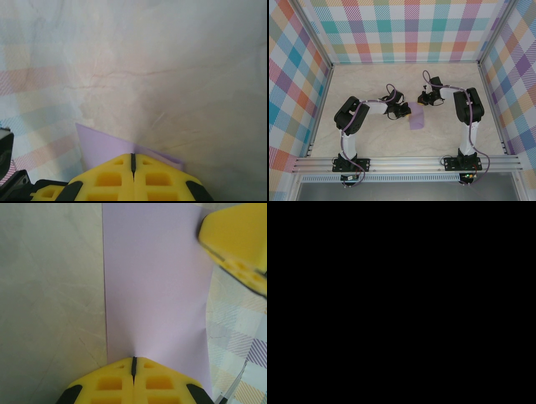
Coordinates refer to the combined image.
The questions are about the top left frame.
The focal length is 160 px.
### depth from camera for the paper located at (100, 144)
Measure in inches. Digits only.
4.7

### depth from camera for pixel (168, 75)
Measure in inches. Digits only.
2.6

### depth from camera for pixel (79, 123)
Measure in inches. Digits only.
5.2

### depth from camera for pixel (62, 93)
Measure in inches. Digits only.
5.5

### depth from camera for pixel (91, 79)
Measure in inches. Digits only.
4.0

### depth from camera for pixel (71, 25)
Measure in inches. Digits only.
4.0

